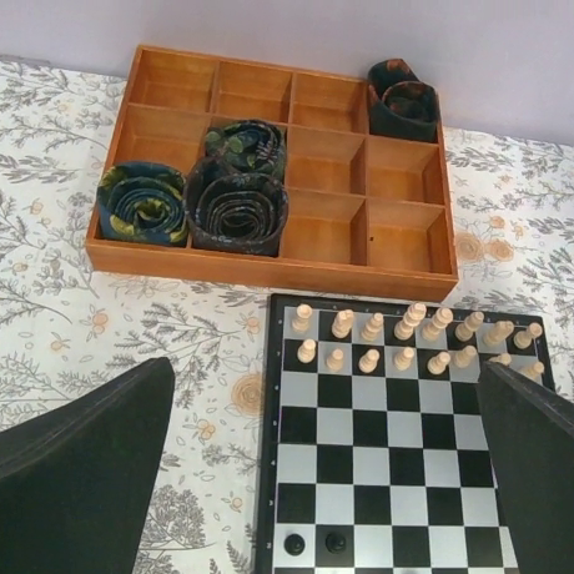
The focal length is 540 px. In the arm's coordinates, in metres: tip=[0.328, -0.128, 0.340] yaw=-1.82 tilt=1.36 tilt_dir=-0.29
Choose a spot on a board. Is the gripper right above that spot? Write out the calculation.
Board: at (374, 461)
Spot straight below the gripper: (258, 510)
Error right in the picture ≈ 0.096 m
Error up in the picture ≈ 0.041 m
Picture right, in the arm's axes = (cos(yaw), sin(yaw)) = (cos(-1.82), sin(-1.82)) = (-0.247, -0.969)
Picture up, in the arm's axes = (-sin(yaw), cos(yaw)) = (0.969, -0.247)
Move = error right * picture right + error up * picture up = 0.096 * (-0.247, -0.969) + 0.041 * (0.969, -0.247) = (0.016, -0.103) m
Target = tip + move = (0.328, -0.128) + (0.016, -0.103) = (0.344, -0.231) m
Distance to move = sqrt(0.016^2 + (-0.103)^2) = 0.104 m
Lined up (within 0.02 m)? 0.104 >= 0.02, so no
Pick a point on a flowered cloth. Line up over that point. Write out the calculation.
Flowered cloth: at (140, 186)
Spot straight below the gripper: (258, 510)
Error right in the picture ≈ -0.131 m
Error up in the picture ≈ 0.279 m
Picture right, in the arm's axes = (cos(yaw), sin(yaw)) = (cos(-1.82), sin(-1.82)) = (-0.247, -0.969)
Picture up, in the arm's axes = (-sin(yaw), cos(yaw)) = (0.969, -0.247)
Move = error right * picture right + error up * picture up = -0.131 * (-0.247, -0.969) + 0.279 * (0.969, -0.247) = (0.303, 0.058) m
Target = tip + move = (0.328, -0.128) + (0.303, 0.058) = (0.631, -0.070) m
Distance to move = sqrt(0.303^2 + 0.058^2) = 0.309 m
Lined up to begin with (within 0.02 m)? 0.309 >= 0.02, so no
